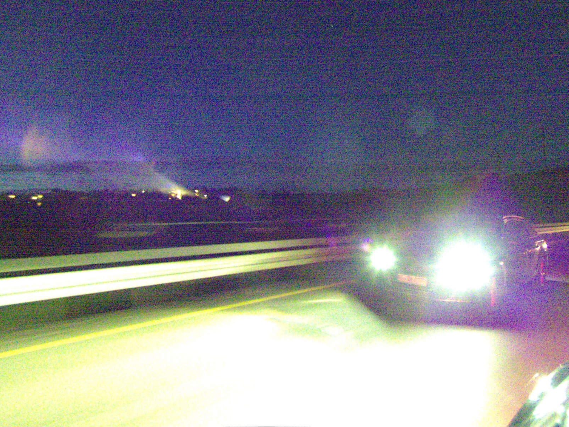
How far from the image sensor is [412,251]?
604 cm

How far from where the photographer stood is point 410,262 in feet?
19.9

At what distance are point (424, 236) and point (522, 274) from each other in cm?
171

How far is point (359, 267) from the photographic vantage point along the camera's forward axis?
31.3 feet

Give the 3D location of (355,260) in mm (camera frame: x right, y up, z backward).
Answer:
(2014, -1298, -10290)

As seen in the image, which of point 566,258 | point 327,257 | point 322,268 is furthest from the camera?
point 566,258

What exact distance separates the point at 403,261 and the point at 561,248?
1295 cm

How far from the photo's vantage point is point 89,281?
238 feet

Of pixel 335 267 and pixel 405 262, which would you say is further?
pixel 335 267

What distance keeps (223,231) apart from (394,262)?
12852 mm

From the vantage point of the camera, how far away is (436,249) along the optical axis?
5.94 metres

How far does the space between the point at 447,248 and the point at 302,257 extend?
2.87m

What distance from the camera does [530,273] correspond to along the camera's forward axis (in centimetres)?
654

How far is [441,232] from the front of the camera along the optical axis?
286 inches

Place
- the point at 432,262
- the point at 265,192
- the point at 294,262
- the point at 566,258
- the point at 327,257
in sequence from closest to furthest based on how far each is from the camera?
the point at 432,262
the point at 294,262
the point at 327,257
the point at 566,258
the point at 265,192

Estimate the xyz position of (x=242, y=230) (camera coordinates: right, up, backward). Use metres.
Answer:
(-2.26, -0.87, -18.58)

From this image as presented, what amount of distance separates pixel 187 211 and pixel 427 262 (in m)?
32.9

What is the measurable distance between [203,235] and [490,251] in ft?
49.6

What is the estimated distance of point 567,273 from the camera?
9.03 metres

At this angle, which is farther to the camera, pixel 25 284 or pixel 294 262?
pixel 25 284

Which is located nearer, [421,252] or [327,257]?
[421,252]

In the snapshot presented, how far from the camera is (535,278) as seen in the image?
7415mm

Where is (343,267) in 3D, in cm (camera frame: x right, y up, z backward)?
(187, -165, -1138)
